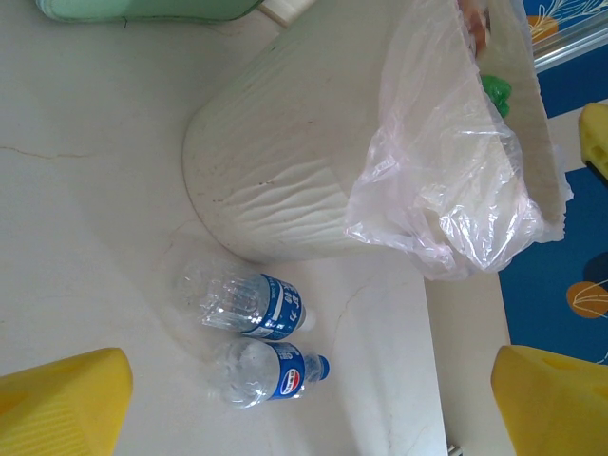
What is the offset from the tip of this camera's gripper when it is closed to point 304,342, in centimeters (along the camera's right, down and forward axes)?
(-0.2, 11.0, 37.8)

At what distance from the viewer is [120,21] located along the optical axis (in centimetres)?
37.6

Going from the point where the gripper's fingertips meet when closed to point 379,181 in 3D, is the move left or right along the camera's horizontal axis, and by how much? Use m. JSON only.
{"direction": "right", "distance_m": 0.043}

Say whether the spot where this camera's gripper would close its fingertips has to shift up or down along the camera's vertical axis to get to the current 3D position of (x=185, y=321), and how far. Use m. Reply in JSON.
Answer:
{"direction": "down", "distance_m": 0.056}

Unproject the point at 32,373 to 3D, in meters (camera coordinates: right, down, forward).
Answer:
(-0.057, 0.031, 0.077)

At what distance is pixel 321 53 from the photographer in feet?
0.801

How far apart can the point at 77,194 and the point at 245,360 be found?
206mm

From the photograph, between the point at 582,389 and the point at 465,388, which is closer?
the point at 582,389

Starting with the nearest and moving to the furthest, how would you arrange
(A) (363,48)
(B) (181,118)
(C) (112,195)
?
(A) (363,48)
(C) (112,195)
(B) (181,118)

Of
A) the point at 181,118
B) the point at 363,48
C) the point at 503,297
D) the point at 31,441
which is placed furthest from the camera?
the point at 503,297

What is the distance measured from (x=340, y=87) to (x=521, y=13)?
0.259m

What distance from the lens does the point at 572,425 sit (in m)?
0.067

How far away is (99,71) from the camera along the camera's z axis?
1.150ft

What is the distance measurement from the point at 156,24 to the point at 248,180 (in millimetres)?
238

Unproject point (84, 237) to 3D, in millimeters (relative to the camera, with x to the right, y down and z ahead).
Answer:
(-184, 8, 310)

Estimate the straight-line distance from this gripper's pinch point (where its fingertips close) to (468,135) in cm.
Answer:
15.2

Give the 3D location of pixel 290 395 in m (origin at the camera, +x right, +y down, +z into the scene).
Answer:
(-0.014, 0.168, 0.373)

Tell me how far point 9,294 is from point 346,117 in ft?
0.877

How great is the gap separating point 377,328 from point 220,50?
18.28 inches

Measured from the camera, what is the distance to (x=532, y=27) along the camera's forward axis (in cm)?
65.8

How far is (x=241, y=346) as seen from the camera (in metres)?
0.350

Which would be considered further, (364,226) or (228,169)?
(228,169)

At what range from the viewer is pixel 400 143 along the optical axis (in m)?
0.205

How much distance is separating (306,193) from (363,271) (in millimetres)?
346

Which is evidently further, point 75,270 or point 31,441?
point 75,270

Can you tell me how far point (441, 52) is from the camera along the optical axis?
0.185m

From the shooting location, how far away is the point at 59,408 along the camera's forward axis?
70 millimetres
